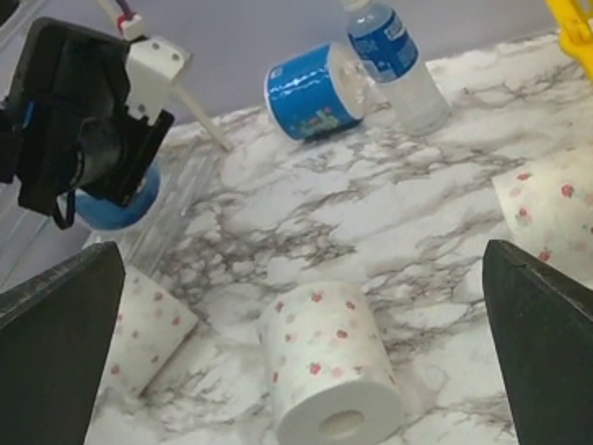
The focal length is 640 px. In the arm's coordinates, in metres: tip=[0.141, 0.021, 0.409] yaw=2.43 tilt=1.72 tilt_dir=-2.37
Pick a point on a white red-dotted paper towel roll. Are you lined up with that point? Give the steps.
White red-dotted paper towel roll: pixel (328, 367)
Spot straight below the gripper: below the image
Gap right in the image ≈ -0.155 m
Gap up in the image ≈ 0.191 m
Image right, in the arm's axes = (cos(yaw), sin(yaw)) = (cos(2.43), sin(2.43)) = (-0.757, 0.653)
Image up, in the arm's axes = (-sin(yaw), cos(yaw)) = (-0.653, -0.757)
Move = gap right * image right + gap up * image up = -0.155 * (-0.757, 0.653) + 0.191 * (-0.653, -0.757) = (-0.007, -0.246) m
New position = tip + move = (0.141, 0.021) + (-0.007, -0.246) = (0.134, -0.225) m
Distance to move = sqrt((-0.007)^2 + (-0.246)^2) = 0.246 m
Lined up (within 0.02 m)? 0.246 >= 0.02, so no
